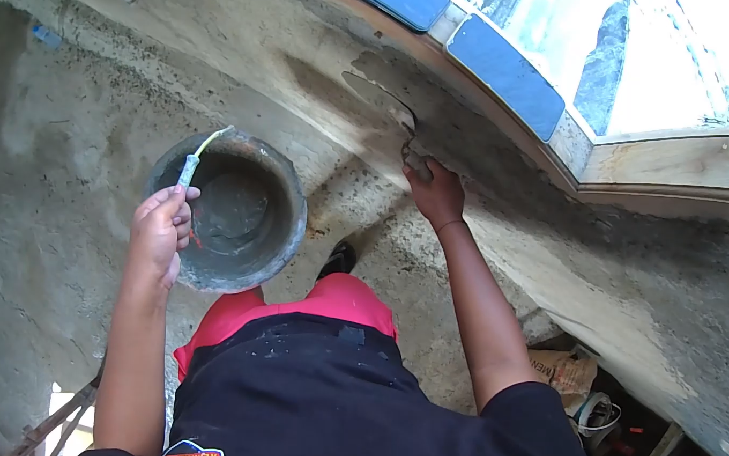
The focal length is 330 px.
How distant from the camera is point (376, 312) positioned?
0.600 metres

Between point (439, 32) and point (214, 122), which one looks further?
point (214, 122)

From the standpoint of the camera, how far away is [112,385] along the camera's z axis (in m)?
0.247

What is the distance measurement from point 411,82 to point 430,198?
0.189 m

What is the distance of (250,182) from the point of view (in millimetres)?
691

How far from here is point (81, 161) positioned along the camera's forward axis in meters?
1.070

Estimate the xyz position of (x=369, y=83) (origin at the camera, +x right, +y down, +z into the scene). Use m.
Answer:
(0.013, -0.251, 0.537)

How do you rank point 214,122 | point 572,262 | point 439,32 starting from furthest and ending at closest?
1. point 214,122
2. point 572,262
3. point 439,32

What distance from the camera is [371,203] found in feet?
4.359

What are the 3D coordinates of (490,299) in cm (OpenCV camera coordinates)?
(18.2, 9.8, 44.0)

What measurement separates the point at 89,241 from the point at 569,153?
1677 mm

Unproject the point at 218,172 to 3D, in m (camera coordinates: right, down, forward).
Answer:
(-0.318, -0.127, 0.671)

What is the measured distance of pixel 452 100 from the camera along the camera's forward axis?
0.409 meters

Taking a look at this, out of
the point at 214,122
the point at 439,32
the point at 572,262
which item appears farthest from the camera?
the point at 214,122

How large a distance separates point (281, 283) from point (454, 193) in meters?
0.950

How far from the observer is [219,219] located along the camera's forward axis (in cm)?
68.1

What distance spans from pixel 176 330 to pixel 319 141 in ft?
3.366

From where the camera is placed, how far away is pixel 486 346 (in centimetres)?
40.7

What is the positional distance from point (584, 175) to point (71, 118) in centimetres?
181.3

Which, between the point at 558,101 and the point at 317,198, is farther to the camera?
the point at 317,198

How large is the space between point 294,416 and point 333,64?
0.536 metres

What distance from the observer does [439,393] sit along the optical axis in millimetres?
1513

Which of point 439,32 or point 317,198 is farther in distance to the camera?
point 317,198
